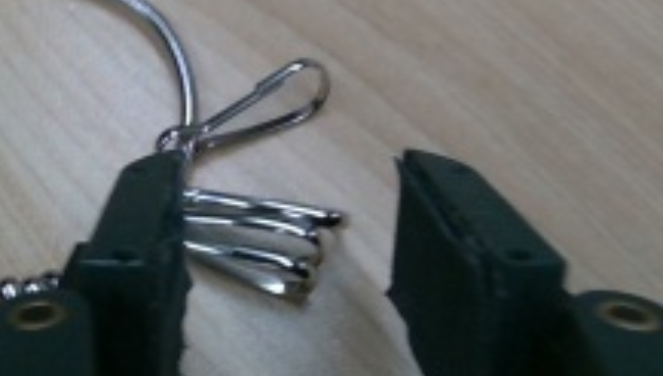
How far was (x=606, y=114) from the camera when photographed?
0.155 m

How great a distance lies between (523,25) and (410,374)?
0.086 m

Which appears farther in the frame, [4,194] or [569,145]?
[569,145]

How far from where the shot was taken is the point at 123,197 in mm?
84

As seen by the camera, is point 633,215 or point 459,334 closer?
point 459,334

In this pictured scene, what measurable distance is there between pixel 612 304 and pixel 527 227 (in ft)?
0.040

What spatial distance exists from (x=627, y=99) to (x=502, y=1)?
0.036m

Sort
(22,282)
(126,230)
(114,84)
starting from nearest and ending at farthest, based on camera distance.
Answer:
(126,230), (22,282), (114,84)

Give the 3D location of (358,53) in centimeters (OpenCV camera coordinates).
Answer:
(0.6, -3.1, 15.2)

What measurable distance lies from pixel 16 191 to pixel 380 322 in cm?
7.6

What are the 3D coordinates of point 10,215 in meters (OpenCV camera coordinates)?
(-0.063, 0.006, 0.124)

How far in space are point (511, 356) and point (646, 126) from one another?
0.099m

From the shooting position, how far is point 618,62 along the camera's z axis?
0.161 metres

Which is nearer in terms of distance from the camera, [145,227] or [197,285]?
[145,227]

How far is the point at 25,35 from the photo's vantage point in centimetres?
14.1

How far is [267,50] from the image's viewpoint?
149 millimetres

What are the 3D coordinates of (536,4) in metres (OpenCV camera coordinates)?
(0.048, -0.044, 0.165)

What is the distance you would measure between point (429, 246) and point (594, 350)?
0.025m

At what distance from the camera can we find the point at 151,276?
71mm

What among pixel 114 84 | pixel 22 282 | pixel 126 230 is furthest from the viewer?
pixel 114 84

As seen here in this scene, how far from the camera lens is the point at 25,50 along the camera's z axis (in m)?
0.139

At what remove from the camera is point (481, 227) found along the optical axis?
0.080m

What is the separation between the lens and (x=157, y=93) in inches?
5.52
